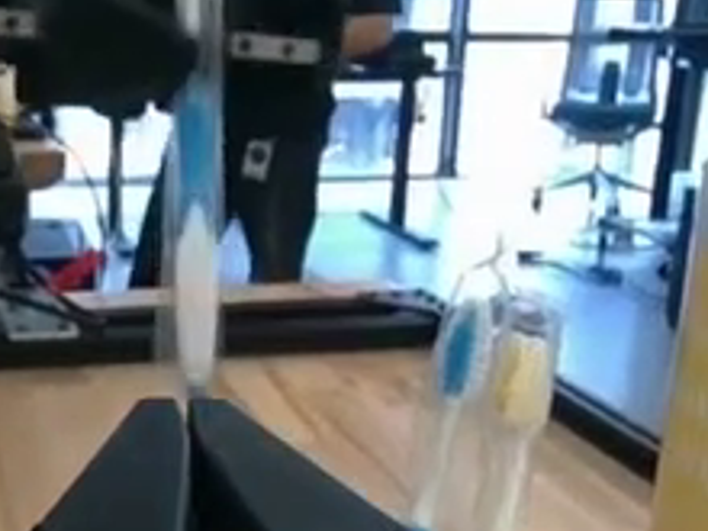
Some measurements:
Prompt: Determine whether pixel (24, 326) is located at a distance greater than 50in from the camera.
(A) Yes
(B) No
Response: B

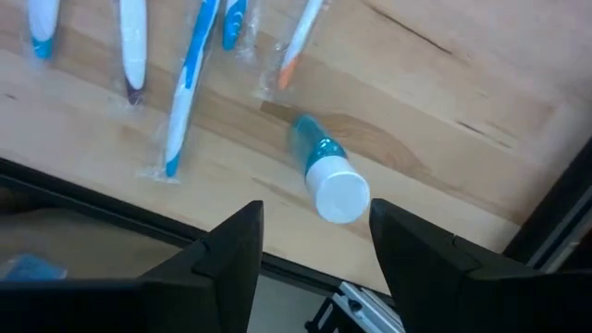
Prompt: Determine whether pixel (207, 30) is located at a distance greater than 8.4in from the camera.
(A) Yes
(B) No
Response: B

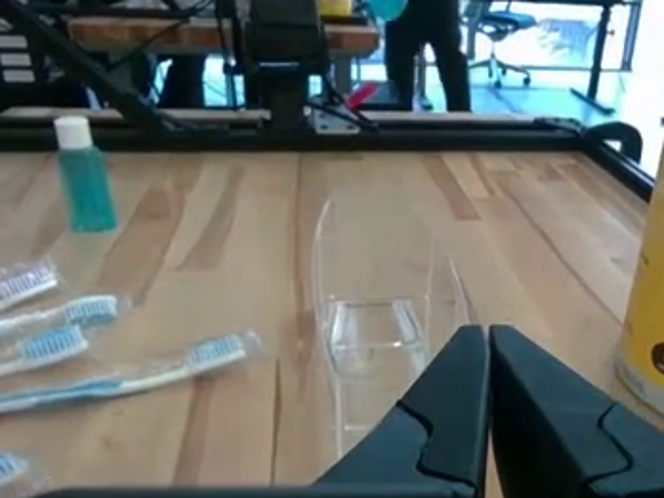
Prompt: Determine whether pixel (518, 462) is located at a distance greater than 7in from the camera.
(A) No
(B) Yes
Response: A

